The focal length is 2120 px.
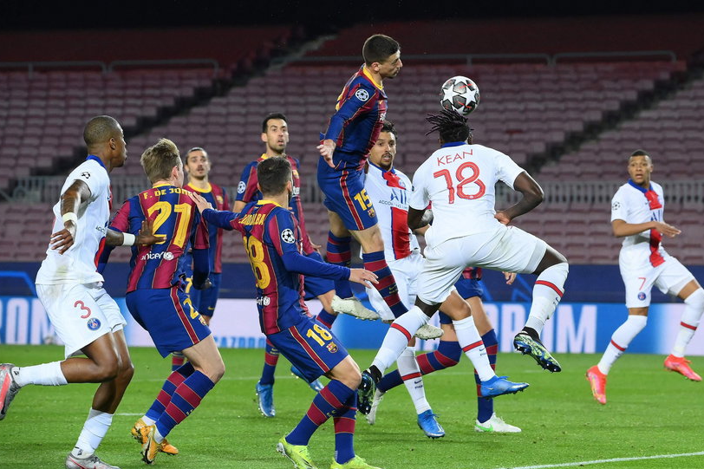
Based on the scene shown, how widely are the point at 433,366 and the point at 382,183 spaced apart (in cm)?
162

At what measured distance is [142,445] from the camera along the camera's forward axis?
42.8ft

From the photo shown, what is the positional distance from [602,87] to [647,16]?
12.2ft

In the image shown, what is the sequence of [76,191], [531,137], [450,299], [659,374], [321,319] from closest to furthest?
[76,191] < [450,299] < [321,319] < [659,374] < [531,137]

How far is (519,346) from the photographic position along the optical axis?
42.8 ft

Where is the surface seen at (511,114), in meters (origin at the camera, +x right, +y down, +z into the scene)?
(3.47, -2.60, 46.00)

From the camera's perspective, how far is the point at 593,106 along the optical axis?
46.3 meters

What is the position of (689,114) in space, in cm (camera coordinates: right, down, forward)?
(711, -252, 4463)

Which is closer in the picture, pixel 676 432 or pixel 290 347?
pixel 290 347

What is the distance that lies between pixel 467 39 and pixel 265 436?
3672 centimetres

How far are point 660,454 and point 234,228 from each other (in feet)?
10.0

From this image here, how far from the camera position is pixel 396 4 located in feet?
174

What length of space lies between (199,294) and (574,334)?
9.55m

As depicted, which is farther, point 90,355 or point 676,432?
point 676,432

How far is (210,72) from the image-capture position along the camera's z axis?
51906 millimetres

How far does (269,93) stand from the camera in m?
49.6

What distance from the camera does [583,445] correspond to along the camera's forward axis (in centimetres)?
1421

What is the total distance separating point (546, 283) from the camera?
13969 millimetres

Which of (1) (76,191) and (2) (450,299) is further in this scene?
(2) (450,299)

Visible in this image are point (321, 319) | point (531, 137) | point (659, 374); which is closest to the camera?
point (321, 319)

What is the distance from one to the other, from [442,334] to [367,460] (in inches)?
88.8

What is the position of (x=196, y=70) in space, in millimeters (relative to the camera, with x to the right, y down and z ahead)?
(-3827, -4030, 52125)

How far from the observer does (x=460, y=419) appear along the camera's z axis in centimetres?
1728
